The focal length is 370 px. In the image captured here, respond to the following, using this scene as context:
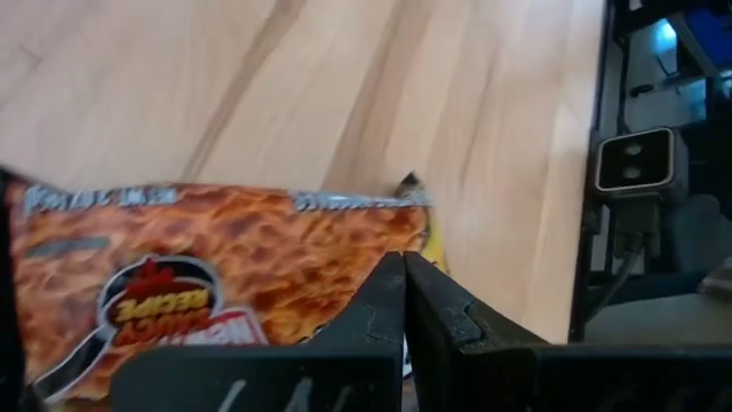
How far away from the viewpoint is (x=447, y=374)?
6.2 centimetres

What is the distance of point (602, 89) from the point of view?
0.303 meters

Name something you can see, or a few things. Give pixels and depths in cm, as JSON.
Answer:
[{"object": "dark orange noodle packet", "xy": [230, 275], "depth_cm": 9.3}]

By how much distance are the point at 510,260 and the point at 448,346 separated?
16.2 centimetres

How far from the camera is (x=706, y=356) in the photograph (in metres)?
0.034

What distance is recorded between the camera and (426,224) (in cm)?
13.2

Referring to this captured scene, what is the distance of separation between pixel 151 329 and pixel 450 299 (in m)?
0.066

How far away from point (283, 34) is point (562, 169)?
0.200 metres

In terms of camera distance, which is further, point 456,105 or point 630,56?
point 630,56

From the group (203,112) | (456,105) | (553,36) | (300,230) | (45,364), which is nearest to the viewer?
(45,364)

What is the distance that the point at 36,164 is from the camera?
10.2 cm

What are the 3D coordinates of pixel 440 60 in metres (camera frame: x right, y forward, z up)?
(0.039, 0.200, 0.081)

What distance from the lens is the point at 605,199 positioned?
253 mm

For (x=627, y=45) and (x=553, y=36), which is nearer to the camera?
(x=553, y=36)

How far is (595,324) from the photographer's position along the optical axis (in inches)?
9.67

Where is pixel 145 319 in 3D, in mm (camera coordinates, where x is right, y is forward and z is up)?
(-50, 82, -25)

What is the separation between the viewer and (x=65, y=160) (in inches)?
4.17
